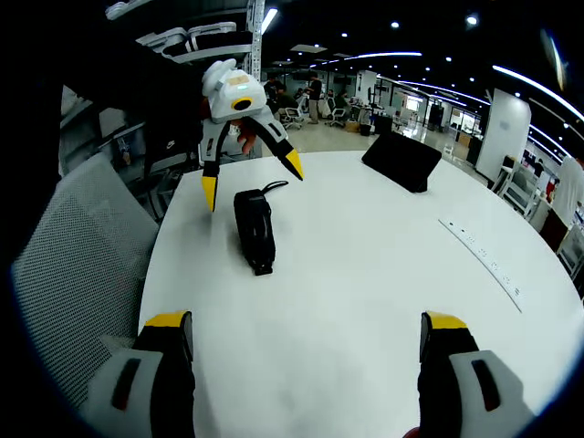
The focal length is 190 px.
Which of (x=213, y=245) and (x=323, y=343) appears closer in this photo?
(x=323, y=343)

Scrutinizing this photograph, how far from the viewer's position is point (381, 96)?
15.178 ft

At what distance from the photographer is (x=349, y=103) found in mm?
4445

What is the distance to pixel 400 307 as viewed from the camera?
0.206 m

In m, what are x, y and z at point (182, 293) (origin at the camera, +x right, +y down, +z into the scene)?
(-0.157, 0.093, 0.214)

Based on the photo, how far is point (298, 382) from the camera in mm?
142

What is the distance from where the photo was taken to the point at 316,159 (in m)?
0.589

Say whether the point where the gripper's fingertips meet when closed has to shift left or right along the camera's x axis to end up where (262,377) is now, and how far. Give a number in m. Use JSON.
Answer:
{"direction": "left", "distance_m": 0.040}

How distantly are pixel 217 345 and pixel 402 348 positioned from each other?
0.677ft

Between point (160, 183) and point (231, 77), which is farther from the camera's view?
point (160, 183)

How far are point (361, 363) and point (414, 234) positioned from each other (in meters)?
0.256

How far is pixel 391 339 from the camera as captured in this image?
0.173 metres

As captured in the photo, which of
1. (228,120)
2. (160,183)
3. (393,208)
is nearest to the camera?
(228,120)

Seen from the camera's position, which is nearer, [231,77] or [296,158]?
[231,77]

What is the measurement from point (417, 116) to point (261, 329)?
21.802 ft

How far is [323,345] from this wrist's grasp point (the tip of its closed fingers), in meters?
0.086

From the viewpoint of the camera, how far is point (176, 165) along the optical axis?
3.056 feet

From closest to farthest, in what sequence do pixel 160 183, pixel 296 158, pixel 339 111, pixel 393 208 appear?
pixel 296 158
pixel 393 208
pixel 160 183
pixel 339 111

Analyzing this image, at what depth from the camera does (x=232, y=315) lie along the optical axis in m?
0.199

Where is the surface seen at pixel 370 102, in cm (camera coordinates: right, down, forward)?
(206.9, -352.8, 455.8)

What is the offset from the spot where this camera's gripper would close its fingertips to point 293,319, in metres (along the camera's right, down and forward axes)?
(-0.010, 0.046, 0.074)

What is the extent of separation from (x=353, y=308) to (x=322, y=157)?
0.510 metres

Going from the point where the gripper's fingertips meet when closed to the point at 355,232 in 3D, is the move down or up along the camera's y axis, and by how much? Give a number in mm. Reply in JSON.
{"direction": "up", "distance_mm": 48}

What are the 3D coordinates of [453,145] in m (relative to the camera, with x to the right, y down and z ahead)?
(4.392, -2.223, 3.834)

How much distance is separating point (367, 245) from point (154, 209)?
1.376m

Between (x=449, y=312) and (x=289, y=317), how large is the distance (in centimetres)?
22.1

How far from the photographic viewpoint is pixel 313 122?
4728mm
